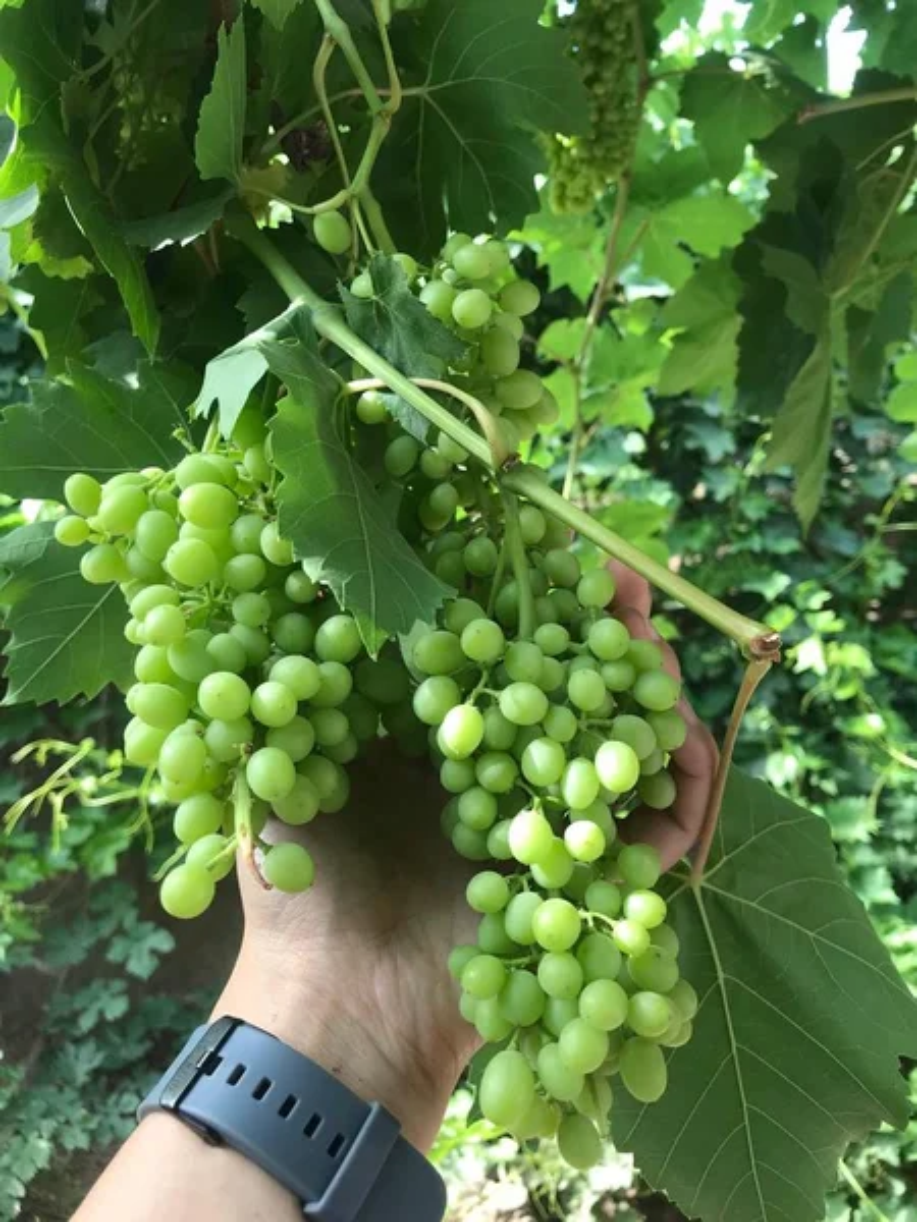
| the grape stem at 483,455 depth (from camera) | 374mm |
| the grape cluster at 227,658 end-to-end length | 98mm |
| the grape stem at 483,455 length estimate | 154mm |
